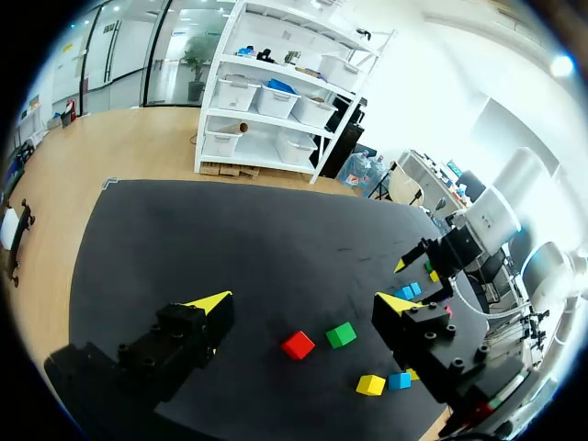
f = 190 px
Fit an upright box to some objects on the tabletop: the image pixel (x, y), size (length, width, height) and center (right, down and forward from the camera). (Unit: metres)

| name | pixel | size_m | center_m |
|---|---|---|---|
| green cube | [341, 335] | [0.035, 0.030, 0.029] | [0.067, 0.178, 0.252] |

